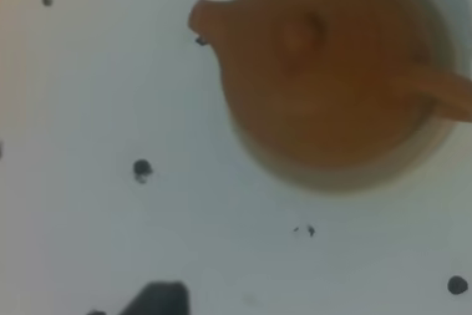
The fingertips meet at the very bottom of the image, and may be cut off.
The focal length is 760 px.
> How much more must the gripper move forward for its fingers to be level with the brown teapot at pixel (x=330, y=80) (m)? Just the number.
0.160
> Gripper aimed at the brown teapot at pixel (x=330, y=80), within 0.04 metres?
Yep
